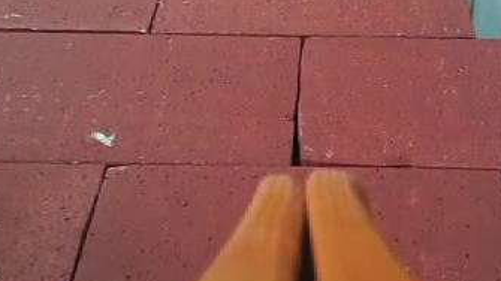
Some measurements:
the brick @ <434, 259> lateral side relative to the gripper:
Right
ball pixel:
No ball in view
